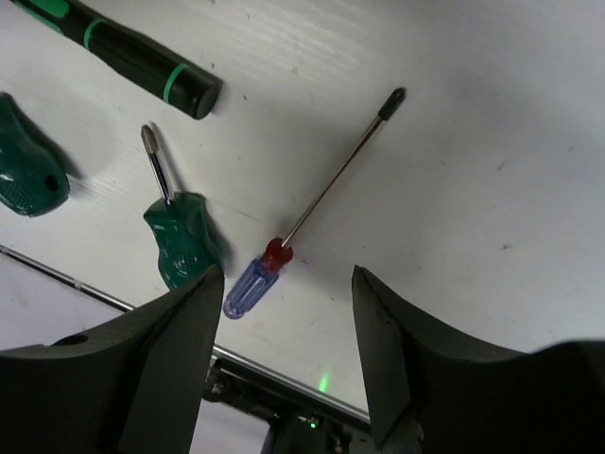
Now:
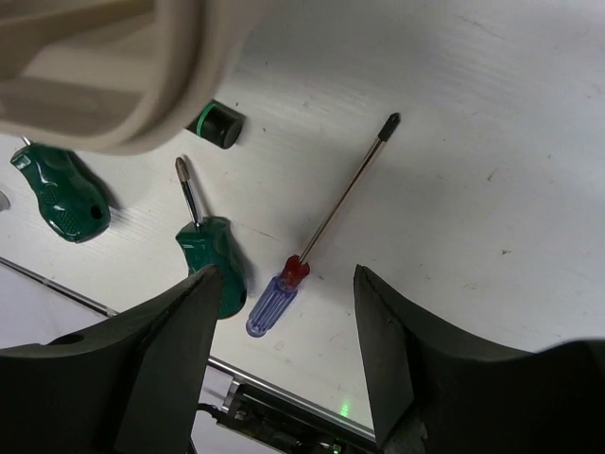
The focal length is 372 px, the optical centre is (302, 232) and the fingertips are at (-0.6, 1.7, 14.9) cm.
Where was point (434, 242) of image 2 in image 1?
[430, 233]
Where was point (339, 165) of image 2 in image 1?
[331, 144]
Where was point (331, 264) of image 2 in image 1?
[316, 248]
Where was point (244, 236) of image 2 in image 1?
[221, 215]
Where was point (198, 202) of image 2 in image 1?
[168, 176]
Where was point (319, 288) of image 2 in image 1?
[302, 273]
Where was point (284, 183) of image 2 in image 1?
[266, 160]
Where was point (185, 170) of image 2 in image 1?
[153, 141]
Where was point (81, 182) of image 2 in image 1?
[32, 147]
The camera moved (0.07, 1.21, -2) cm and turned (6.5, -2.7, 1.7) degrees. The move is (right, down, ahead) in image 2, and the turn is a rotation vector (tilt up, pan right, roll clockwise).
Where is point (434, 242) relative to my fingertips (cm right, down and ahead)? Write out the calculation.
Same point in image 1: (430, 233)
Lens distortion: small
With the camera's turn undone = (430, 233) rotated by (-6.5, 2.7, -1.7) degrees = (451, 272)
Disparity in y = 272 - 242 = 30 px
Pixels from centre = 272 - 232 = 40 px
Depth = (focal length * move down - pixels from centre * move ahead) / disparity = (372 * 1.21 - 40 * (-2)) / 30 = (450.12 - (-80)) / 30 = 530.12 / 30 = 17.7 cm
Right of the camera = (x - centre x) * depth / focal length = (434 - 302) * 17.7 / 372 = 6.3 cm
Down from the camera = (y - centre y) * depth / focal length = (242 - 232) * 17.7 / 372 = 0.5 cm
Offset = (right, down, depth) - fingertips = (6.3, 0.5, 17.7) - (-0.6, 1.7, 14.9) = (6.9, -1.2, 2.8) cm
Between the fingers? no
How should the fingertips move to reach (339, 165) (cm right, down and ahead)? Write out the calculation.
Same point in image 1: (331, 144)
Lens distortion: small
With the camera's turn undone = (331, 144) rotated by (-6.5, 2.7, -1.7) degrees = (346, 186)
Disparity in y = 186 - 165 = 21 px
Pixels from centre = 186 - 232 = -46 px
Depth = (focal length * move down - pixels from centre * move ahead) / disparity = (372 * 1.21 - (-46) * (-2)) / 21 = (450.12 - 92) / 21 = 358.12 / 21 = 17.1 cm
Right of the camera = (x - centre x) * depth / focal length = (339 - 302) * 17.1 / 372 = 1.7 cm
Down from the camera = (y - centre y) * depth / focal length = (165 - 232) * 17.1 / 372 = -3.1 cm
Offset = (right, down, depth) - fingertips = (1.7, -3.1, 17.1) - (-0.6, 1.7, 14.9) = (2.3, -4.8, 2.2) cm
Between the fingers? no
